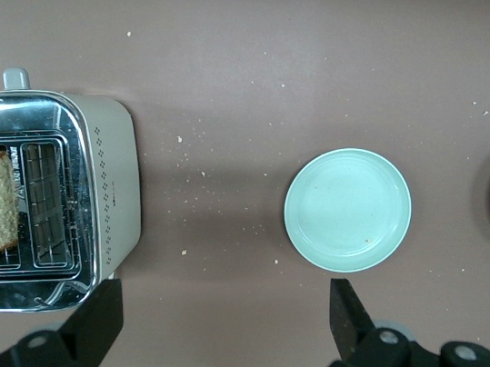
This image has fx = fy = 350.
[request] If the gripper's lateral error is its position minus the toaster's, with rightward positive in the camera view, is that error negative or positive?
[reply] positive
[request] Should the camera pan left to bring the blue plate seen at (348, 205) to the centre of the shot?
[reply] no
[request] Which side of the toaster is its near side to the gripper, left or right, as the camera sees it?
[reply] right
